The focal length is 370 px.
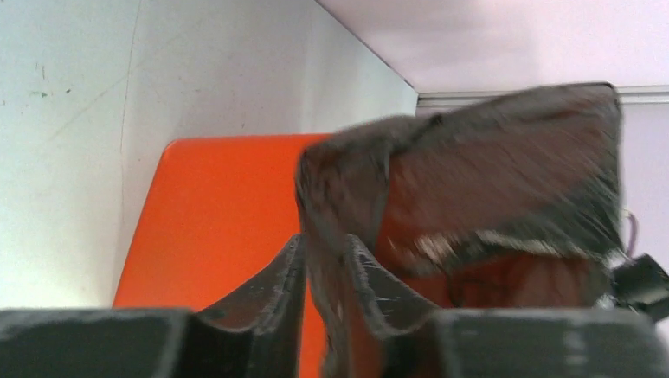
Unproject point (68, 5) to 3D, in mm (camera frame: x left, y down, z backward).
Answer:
(223, -154, -307)

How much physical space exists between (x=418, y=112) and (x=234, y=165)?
0.735 metres

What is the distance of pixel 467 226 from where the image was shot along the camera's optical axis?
17.0 cm

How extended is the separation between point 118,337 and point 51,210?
0.358 m

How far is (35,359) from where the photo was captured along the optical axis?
3.0cm

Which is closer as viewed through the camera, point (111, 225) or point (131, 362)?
point (131, 362)

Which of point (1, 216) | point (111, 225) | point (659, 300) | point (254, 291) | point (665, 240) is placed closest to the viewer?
point (254, 291)

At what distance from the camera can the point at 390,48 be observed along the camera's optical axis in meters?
0.717

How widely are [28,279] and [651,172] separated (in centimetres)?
95.9

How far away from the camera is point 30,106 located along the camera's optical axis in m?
0.294

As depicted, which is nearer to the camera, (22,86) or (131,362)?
(131,362)

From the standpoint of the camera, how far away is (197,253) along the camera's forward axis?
1.046 ft

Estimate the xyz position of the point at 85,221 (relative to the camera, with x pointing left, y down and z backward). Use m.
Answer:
(0.230, 0.030, -0.336)

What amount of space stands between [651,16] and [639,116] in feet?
0.987

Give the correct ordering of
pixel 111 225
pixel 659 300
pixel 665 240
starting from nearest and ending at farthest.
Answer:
pixel 111 225, pixel 659 300, pixel 665 240

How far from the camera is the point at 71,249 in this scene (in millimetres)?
329

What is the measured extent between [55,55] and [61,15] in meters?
0.034

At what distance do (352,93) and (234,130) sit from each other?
0.926 feet

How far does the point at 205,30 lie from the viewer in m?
0.417

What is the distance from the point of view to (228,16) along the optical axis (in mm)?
439

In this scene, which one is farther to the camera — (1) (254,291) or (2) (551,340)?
(1) (254,291)

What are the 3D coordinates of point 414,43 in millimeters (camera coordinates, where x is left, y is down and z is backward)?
(-144, -264, -682)

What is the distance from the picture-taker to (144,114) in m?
0.372
